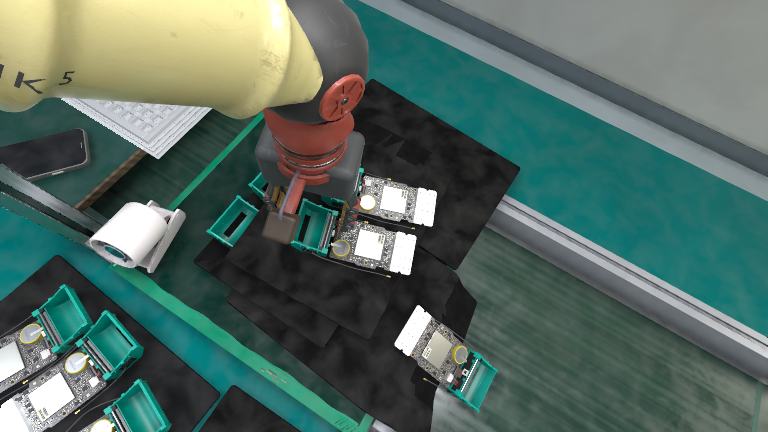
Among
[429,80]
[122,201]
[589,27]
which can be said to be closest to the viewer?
[122,201]

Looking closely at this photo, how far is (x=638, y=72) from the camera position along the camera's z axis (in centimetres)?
160.6

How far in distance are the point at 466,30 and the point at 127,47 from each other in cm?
204.4

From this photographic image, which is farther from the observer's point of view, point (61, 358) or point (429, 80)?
point (429, 80)

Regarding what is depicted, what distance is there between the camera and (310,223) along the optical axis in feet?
1.75

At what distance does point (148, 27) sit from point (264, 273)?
16.41 inches

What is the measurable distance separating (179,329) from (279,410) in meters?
0.18

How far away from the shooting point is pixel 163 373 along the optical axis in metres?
0.48

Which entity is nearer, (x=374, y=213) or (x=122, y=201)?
(x=374, y=213)

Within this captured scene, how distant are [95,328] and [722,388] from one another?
3.081 ft

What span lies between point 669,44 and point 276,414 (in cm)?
189.5

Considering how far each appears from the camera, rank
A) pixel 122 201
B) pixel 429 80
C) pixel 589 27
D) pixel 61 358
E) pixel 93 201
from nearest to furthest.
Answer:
pixel 61 358 → pixel 93 201 → pixel 122 201 → pixel 429 80 → pixel 589 27

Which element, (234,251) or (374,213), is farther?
(374,213)

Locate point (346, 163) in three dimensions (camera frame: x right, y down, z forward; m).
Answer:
(-0.033, -0.047, 0.320)

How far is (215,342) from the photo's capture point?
1.590ft

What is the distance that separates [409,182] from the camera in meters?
0.59

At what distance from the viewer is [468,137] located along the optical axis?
0.65 meters

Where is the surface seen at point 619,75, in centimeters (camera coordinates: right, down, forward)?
(108.7, -64.8, 165.9)

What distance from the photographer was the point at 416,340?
0.49 m

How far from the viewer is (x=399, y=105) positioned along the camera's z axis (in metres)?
0.67

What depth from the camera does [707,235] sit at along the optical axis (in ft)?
2.08

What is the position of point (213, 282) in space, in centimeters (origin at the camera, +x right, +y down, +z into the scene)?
(-24.5, 9.5, 51.6)

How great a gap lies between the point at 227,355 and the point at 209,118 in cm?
45.7
